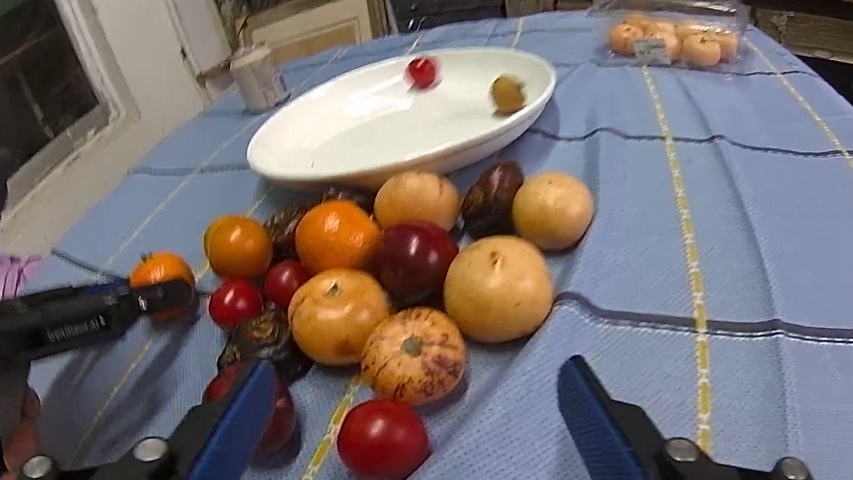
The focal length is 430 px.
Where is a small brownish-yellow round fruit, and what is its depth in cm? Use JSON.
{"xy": [552, 210], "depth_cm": 20.4}
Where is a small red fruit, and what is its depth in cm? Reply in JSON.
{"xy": [384, 443], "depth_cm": 13.5}
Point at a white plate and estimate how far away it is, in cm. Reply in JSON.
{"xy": [360, 128], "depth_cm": 38.5}
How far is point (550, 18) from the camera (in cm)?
56.4
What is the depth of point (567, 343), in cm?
16.9
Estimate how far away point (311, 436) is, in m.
0.170
